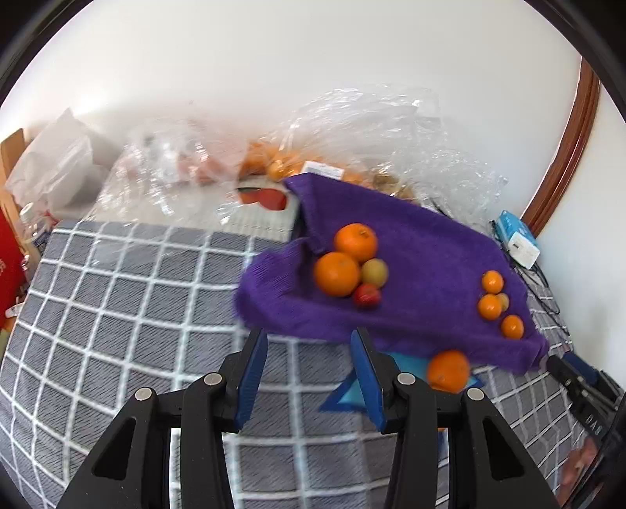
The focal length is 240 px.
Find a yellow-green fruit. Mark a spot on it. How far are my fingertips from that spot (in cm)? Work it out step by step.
Where the fingertips would meet: pixel (308, 334), depth ≈ 13.1 cm
Yellow-green fruit: pixel (375, 272), depth ≈ 21.0 cm
Ahead = object depth − fingertip depth = 21.0 − 13.1 = 7.9 cm
Right of the fingertips ≈ 5.9 cm
Down from the fingertips ≈ -3.4 cm
Straight-line distance = √(ahead² + right² + down²) = √(7.9² + 5.9² + (-3.4)²) = 10.4 cm
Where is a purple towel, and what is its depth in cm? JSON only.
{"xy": [423, 251], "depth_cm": 29.1}
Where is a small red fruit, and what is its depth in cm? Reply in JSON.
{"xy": [367, 296], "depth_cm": 19.7}
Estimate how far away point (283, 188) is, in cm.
33.1
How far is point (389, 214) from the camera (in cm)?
30.7
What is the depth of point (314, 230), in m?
0.24
